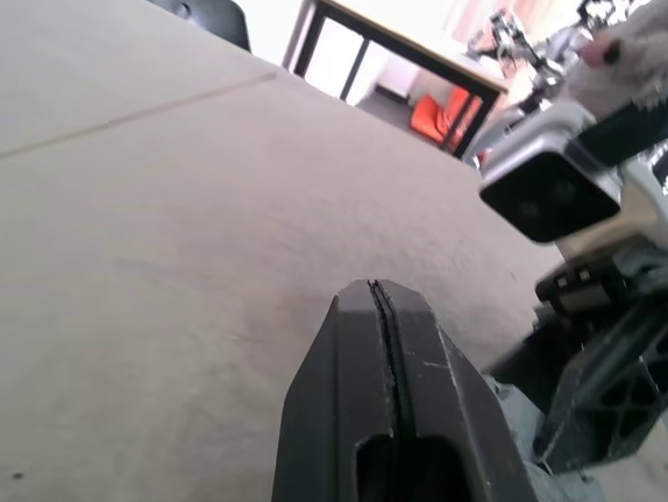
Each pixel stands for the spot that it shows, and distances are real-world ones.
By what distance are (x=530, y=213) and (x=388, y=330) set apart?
117 mm

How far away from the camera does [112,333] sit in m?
0.163

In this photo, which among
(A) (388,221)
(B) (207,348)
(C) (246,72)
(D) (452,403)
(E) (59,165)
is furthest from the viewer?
(C) (246,72)

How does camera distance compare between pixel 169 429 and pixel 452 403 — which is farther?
pixel 169 429

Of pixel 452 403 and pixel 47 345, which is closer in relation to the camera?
pixel 452 403

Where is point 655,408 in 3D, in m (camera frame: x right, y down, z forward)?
(0.087, 0.043, 0.123)

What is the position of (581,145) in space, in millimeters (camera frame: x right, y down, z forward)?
(85, -36, 157)

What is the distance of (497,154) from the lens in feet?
0.589

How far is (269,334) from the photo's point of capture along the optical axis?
19.4 centimetres

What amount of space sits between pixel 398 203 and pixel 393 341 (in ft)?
1.031

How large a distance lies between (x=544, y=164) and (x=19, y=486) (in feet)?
0.589

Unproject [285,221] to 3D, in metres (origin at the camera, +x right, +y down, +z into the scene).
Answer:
(-0.030, -0.017, 0.279)

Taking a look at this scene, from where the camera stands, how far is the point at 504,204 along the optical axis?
0.170m

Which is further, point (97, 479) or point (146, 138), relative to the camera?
point (146, 138)

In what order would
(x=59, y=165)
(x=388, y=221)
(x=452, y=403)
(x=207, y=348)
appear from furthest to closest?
(x=388, y=221), (x=59, y=165), (x=207, y=348), (x=452, y=403)

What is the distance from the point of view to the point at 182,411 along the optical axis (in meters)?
0.149

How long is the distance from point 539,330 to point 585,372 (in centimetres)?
6.4

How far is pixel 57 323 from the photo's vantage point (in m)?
0.157

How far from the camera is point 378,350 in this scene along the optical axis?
0.068 meters

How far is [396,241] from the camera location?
31.7cm

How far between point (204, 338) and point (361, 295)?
4.57 inches

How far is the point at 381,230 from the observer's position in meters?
0.323

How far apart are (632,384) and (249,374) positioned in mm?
124
